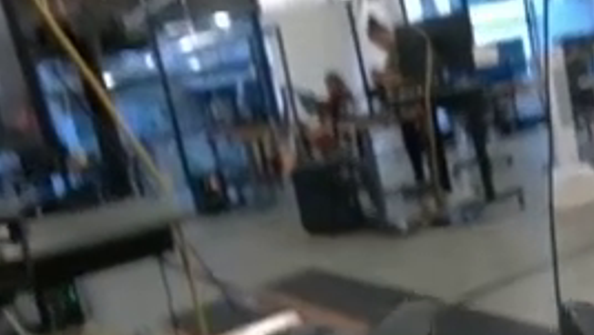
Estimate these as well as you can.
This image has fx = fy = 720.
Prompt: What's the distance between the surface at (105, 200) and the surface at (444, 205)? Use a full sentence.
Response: In the real scene, the surface at (105, 200) and the surface at (444, 205) are separated by 3.60 meters, point to point.

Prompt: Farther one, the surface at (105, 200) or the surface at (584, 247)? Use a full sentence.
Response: Measured from the camera, the farther of the surface at (105, 200) and the surface at (584, 247) is the surface at (584, 247).

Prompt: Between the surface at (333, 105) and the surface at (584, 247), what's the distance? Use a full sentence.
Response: The vector from the surface at (333, 105) to the surface at (584, 247) has a length of 2.36 meters.

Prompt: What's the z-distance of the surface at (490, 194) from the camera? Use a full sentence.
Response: The camera is separated from the surface at (490, 194) by 4.98 meters.

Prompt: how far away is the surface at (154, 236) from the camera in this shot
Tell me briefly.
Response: The depth at the surface at (154, 236) is 1.26 meters.

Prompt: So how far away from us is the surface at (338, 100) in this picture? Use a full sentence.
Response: The range from the camera to the surface at (338, 100) is 5.54 meters.

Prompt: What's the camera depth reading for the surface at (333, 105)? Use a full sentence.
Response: The distance from the camera to the surface at (333, 105) is 5.53 meters.

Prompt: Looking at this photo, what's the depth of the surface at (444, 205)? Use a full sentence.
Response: The surface at (444, 205) has a depth from the camera of 4.91 meters.

